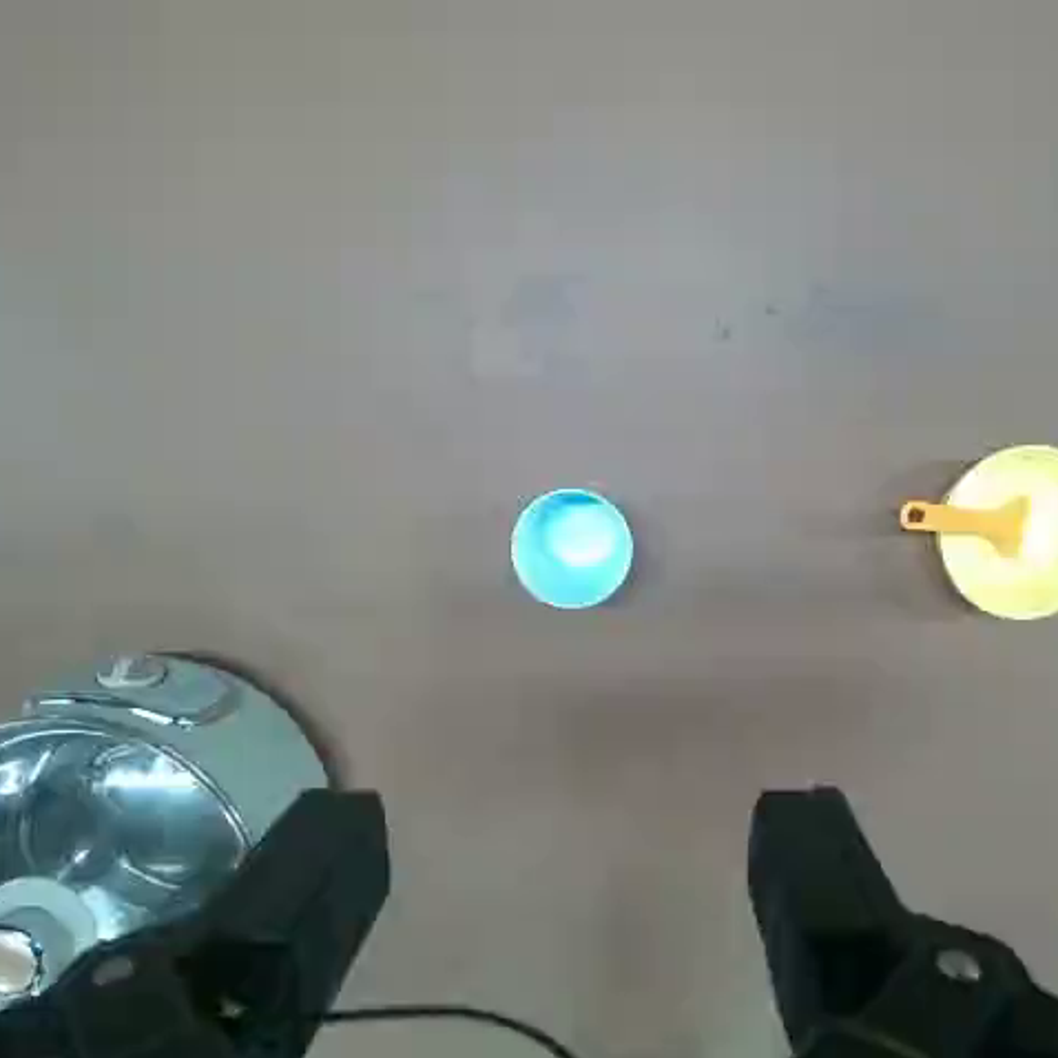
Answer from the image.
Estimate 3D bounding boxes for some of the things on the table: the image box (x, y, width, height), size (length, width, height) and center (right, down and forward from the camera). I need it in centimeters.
blue cup: [511, 489, 122, 120]; [7.7, 7.6, 5.9]; [3.3, 0.9, 59.6] cm

